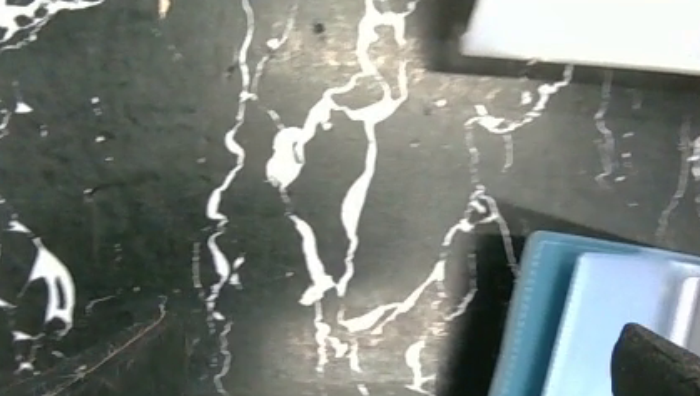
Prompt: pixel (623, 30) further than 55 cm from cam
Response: Nope.

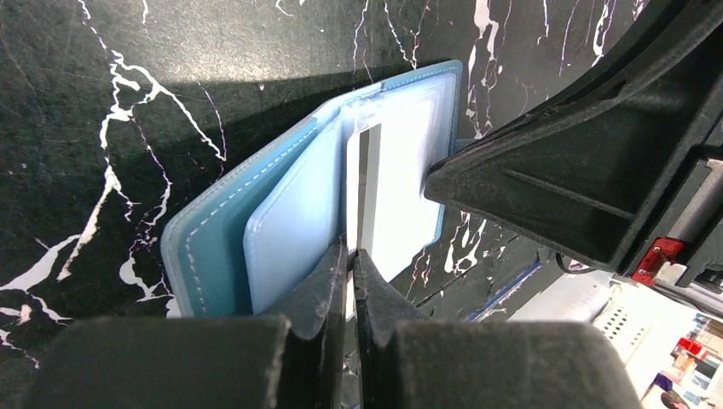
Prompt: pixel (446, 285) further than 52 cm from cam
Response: Nope.

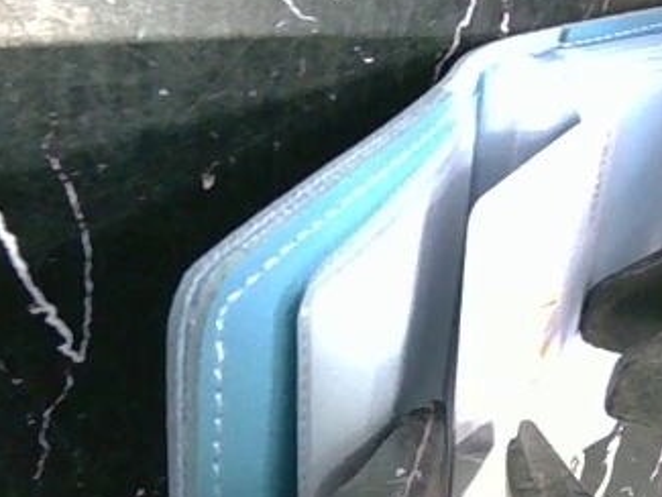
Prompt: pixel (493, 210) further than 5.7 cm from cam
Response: Yep.

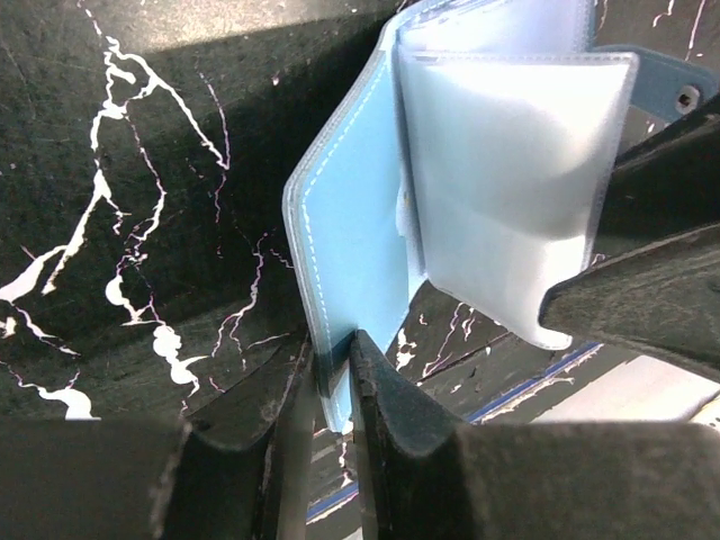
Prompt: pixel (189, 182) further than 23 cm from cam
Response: Nope.

